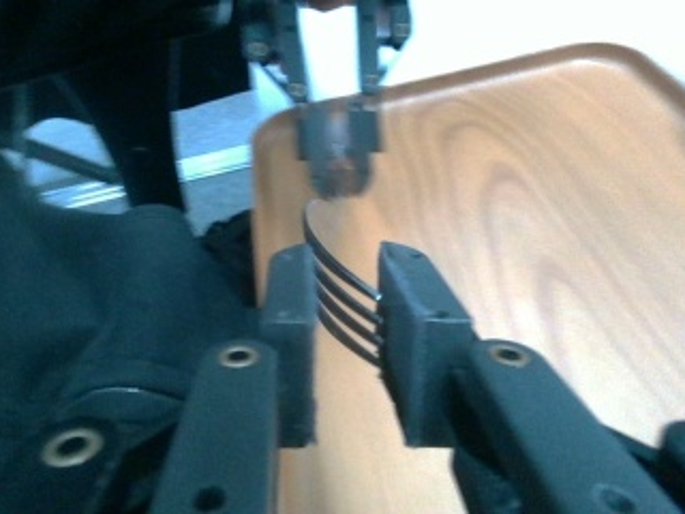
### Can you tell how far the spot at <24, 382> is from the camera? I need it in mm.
Somewhere near 212 millimeters.

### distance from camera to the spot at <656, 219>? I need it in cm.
Estimated at 24.8 centimeters.

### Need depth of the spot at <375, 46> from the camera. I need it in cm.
I'd estimate 18.7 centimeters.

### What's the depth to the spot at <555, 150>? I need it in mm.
About 288 millimeters from the camera.

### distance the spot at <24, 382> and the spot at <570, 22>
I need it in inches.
Just about 17.3 inches.

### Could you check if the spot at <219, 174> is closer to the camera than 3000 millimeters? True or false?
True

